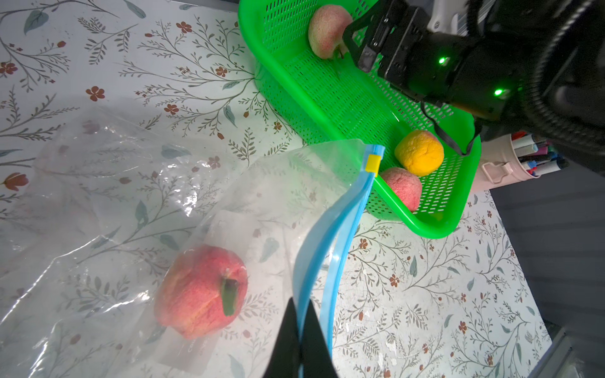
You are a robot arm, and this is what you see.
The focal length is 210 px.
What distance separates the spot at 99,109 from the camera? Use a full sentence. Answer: Looking through the camera, the spot at 99,109 is about 23.6 cm away.
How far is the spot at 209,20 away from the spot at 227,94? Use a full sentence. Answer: The 3D distance between the spot at 209,20 and the spot at 227,94 comes to 11.9 cm.
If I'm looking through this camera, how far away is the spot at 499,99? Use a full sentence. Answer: The spot at 499,99 appears at a camera distance of 16.5 cm.
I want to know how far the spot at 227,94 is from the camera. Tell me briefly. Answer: The spot at 227,94 is at a depth of 30.1 cm.
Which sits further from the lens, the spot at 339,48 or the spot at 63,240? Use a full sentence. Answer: Between the spot at 63,240 and the spot at 339,48, the more distant from the lens is the spot at 339,48.
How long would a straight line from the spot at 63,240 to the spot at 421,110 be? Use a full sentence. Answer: Going straight from the spot at 63,240 to the spot at 421,110 covers 51.1 cm.
